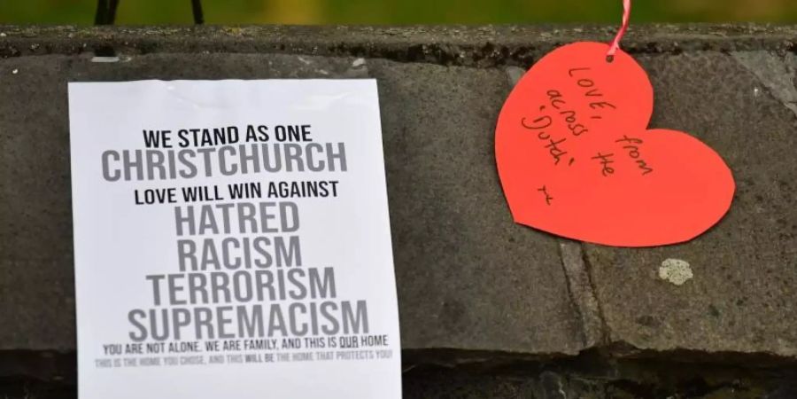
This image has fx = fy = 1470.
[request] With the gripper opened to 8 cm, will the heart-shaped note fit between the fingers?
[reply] no
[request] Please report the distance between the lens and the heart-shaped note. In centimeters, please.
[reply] 99.2 cm
